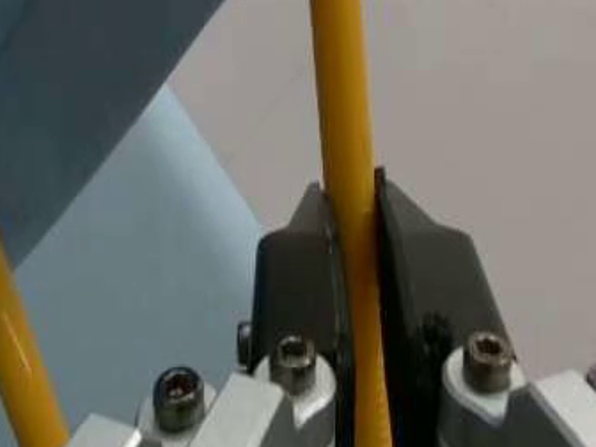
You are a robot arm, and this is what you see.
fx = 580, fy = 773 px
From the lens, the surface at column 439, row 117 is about 62 cm away.
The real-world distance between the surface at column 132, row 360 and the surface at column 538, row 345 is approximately 41 cm.
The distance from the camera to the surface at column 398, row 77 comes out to 63 cm.
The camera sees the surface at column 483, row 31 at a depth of 63 cm.
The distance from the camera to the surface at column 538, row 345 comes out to 59 cm.
